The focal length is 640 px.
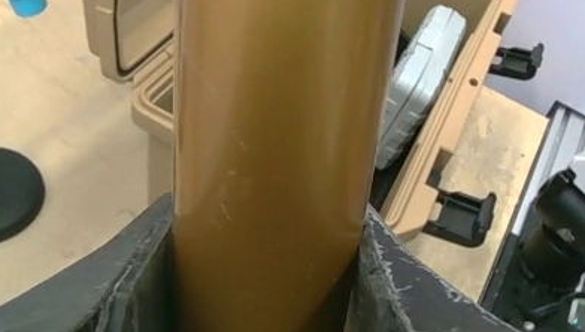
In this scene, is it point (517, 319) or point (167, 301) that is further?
point (517, 319)

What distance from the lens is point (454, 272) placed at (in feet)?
2.209

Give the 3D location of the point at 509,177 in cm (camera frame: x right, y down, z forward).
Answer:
(26.5, 1.3, 78.3)

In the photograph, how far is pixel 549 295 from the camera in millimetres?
650

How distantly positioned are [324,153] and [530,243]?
61.9 cm

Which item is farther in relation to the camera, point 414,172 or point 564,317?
point 564,317

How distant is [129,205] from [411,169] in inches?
11.39

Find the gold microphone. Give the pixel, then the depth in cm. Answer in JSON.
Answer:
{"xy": [285, 114], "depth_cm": 9.3}

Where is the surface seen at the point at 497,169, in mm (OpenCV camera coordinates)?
(252, 3, 786)

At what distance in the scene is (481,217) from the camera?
527mm

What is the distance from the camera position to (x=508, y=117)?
0.859 m

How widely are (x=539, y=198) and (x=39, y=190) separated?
0.471 m

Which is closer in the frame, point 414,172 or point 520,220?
point 414,172

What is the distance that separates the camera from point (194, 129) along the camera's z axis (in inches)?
3.93

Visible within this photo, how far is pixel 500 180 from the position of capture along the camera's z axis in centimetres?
77.7

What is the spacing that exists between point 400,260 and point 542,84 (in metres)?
0.852

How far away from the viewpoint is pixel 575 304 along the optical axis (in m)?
0.660

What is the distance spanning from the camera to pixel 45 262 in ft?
1.923
